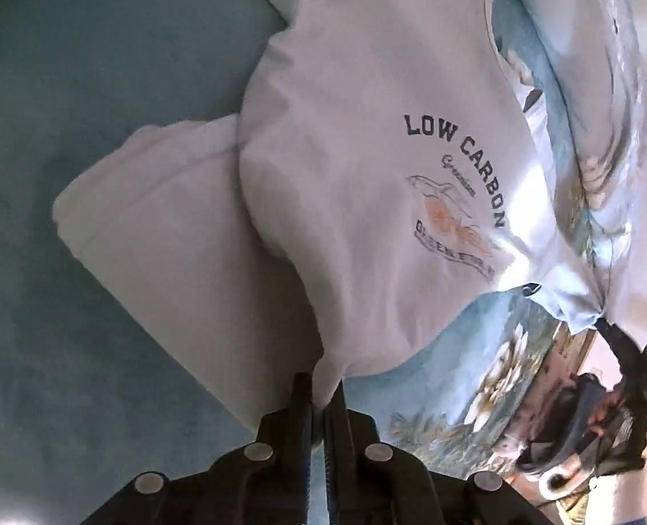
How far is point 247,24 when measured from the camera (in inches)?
5.61

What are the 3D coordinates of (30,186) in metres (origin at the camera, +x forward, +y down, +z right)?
(0.110, -0.035, -0.126)

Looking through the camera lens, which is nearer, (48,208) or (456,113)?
(48,208)

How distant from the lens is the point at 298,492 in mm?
66

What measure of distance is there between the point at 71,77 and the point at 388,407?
31.9 centimetres

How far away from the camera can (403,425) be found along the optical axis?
0.307 meters

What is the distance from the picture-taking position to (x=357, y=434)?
3.41 inches

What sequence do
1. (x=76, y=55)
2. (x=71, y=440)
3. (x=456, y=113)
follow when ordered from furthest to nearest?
(x=456, y=113)
(x=71, y=440)
(x=76, y=55)

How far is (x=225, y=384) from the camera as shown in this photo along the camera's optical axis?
135 mm

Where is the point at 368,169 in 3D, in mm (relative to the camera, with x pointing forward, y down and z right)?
(170, -47, 23)

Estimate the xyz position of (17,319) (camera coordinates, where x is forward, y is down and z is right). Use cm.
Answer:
(11.8, 2.6, -14.5)

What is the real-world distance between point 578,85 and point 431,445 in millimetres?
500

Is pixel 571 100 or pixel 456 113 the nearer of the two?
pixel 456 113

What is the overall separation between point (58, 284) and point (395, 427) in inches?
11.61

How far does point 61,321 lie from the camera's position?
0.133 metres

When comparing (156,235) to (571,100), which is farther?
(571,100)

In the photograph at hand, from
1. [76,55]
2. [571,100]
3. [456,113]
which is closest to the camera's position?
[76,55]

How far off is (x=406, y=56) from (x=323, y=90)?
0.204ft

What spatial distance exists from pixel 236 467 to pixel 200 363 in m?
0.072

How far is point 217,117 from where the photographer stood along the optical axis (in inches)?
5.94

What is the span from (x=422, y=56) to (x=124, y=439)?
0.288 m

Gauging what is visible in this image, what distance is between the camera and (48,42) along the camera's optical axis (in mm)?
93

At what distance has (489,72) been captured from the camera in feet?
0.692
